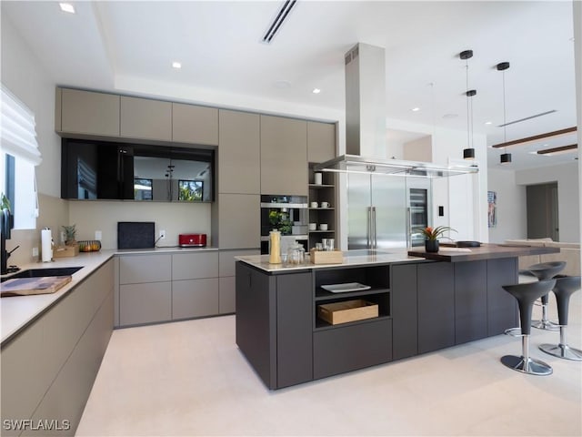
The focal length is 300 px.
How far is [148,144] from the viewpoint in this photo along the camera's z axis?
3.85m

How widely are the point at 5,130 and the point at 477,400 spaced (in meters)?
3.83

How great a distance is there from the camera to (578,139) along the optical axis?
1234 millimetres

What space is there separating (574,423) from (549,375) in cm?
68

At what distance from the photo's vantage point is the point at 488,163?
341 inches

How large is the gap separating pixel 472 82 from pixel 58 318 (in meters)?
4.74

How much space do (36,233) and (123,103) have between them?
68.1 inches

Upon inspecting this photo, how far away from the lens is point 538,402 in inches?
81.4

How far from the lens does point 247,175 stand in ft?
13.5

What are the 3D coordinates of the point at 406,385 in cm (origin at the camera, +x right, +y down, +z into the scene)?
(88, 127, 228)

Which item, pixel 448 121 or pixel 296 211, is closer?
pixel 296 211

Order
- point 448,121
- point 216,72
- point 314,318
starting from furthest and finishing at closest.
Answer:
point 448,121 → point 216,72 → point 314,318

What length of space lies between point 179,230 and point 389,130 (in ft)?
12.9

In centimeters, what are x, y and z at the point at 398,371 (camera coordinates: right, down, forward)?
(89, 127, 248)

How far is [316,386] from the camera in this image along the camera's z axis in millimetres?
2271

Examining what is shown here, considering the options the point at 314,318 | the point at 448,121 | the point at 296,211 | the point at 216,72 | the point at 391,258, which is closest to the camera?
the point at 314,318

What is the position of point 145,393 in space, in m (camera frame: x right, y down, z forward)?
(-1.07, 1.29, 2.20)

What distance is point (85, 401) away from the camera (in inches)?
80.0

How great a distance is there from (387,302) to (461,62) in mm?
2784

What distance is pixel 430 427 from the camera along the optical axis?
1814 mm

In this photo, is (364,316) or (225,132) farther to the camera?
(225,132)

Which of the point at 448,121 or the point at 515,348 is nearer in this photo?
the point at 515,348

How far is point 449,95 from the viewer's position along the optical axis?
13.9 ft
